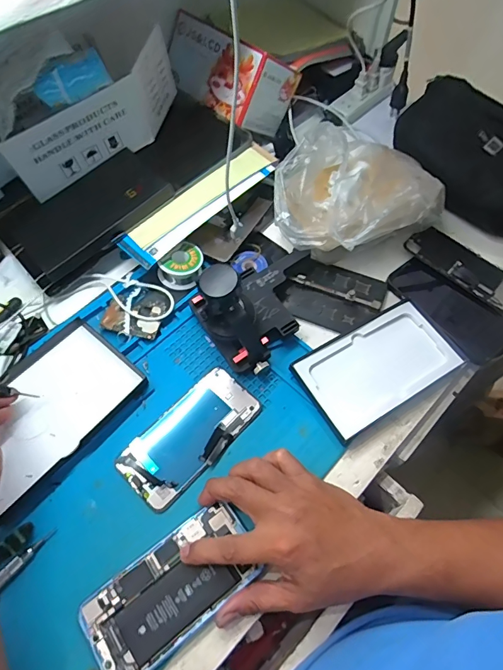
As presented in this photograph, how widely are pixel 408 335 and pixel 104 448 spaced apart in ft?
1.160

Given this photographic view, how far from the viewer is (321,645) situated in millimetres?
346

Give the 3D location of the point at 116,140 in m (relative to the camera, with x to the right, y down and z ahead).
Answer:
(-0.170, -0.246, 0.515)

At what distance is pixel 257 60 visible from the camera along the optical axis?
1.763ft

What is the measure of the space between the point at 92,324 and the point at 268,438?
0.783 feet

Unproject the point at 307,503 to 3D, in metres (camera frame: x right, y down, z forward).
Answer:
(0.047, 0.141, 0.342)

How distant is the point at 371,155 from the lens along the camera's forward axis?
499 mm

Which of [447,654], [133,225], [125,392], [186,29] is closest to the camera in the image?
[447,654]

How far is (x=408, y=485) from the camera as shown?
1227 millimetres

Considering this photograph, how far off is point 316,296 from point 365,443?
180 mm

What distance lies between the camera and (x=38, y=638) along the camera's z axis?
1.084ft

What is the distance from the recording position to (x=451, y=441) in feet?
3.711

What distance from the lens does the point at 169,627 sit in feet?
1.093

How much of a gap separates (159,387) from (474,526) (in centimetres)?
33.0

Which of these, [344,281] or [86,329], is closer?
[86,329]

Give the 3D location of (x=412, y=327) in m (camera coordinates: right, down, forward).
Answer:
(0.187, -0.009, 0.473)

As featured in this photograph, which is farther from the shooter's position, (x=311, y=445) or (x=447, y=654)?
(x=311, y=445)

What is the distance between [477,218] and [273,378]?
0.357m

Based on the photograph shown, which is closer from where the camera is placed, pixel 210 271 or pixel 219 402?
pixel 210 271

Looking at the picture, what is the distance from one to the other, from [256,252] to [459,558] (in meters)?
0.383

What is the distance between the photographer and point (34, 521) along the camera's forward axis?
369 mm

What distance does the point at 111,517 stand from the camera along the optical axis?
0.380 m

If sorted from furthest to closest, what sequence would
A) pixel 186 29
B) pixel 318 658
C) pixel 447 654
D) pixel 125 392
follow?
pixel 186 29 > pixel 125 392 > pixel 318 658 > pixel 447 654
